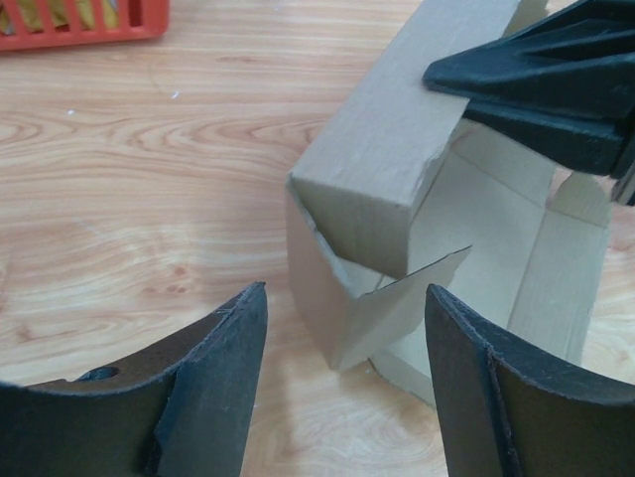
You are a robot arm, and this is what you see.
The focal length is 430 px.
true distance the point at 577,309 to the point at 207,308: 25.4 cm
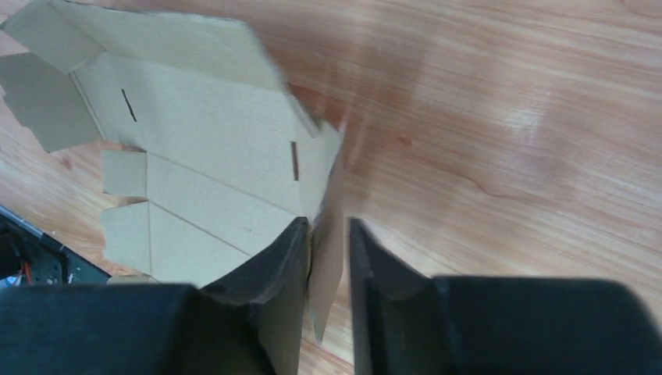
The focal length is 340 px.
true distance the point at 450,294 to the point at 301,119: 20.1 cm
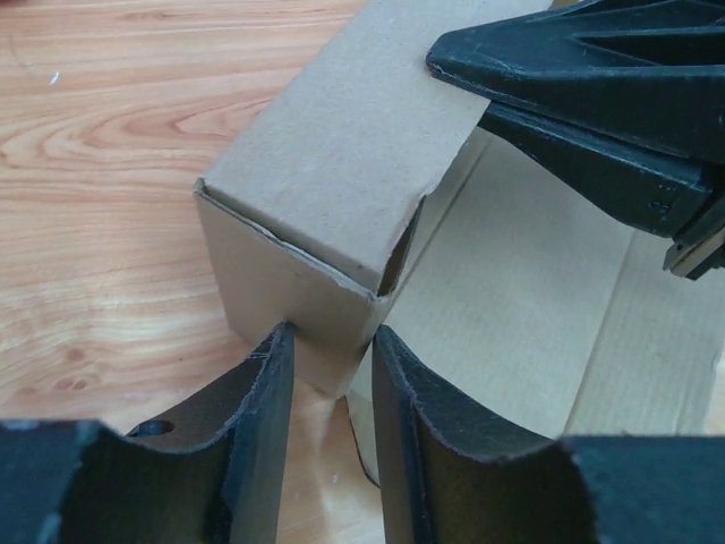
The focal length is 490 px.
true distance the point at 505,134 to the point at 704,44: 4.8 cm
